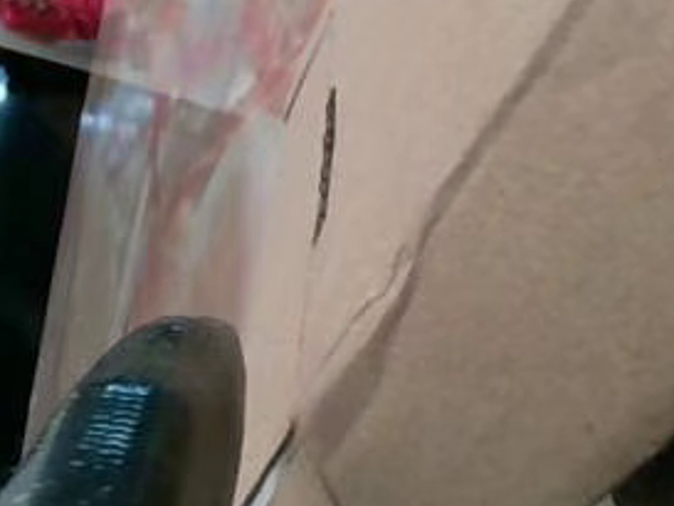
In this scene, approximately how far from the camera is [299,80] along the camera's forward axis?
0.249 metres

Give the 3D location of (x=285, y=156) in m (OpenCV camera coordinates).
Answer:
(-0.013, -0.023, 0.239)

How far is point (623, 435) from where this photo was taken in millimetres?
69

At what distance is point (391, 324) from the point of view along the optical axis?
0.303 feet

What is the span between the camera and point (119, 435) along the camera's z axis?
6.8 cm

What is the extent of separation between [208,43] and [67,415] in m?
0.328

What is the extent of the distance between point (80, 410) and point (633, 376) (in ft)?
0.128

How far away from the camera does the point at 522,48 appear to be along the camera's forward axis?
8.4cm

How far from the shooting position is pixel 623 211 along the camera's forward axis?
0.230ft

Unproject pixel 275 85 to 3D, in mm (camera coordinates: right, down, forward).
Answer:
(-17, -46, 276)

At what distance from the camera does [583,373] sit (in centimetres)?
7.1

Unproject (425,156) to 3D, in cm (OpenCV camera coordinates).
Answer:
(0.9, -0.9, 9.7)

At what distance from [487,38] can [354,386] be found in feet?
0.117

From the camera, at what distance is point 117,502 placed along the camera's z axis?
62 millimetres

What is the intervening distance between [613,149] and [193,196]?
283 millimetres

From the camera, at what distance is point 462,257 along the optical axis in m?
0.084
